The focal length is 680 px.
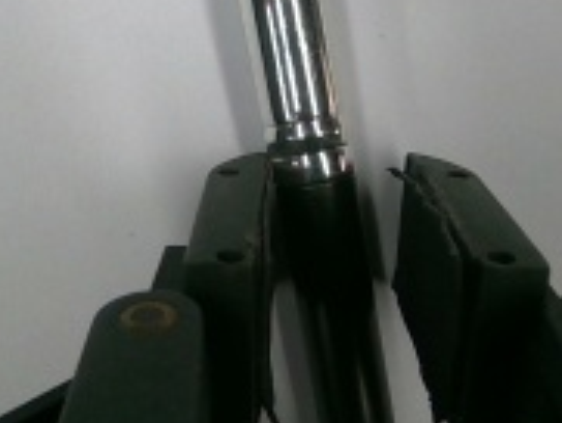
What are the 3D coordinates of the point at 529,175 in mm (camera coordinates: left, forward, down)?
(-41, 111, -6)

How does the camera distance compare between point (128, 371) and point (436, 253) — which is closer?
point (128, 371)

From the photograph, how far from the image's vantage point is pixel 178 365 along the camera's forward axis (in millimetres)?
58

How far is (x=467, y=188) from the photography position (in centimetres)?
8.6

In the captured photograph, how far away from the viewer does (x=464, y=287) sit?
0.07 meters

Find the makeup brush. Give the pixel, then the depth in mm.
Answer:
(290, 48), 92 mm

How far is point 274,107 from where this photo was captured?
0.303ft

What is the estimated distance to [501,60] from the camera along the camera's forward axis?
10.8 centimetres

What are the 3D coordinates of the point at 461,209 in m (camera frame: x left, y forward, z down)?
(-0.021, 0.079, 0.000)

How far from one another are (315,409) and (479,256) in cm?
4.4

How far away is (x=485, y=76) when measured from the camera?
0.11 m

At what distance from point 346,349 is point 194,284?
0.03 m

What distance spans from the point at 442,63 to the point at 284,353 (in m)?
0.05

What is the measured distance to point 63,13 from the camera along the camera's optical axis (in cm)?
10.3

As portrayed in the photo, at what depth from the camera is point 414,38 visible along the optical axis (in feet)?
0.35

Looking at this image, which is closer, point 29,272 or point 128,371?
point 128,371
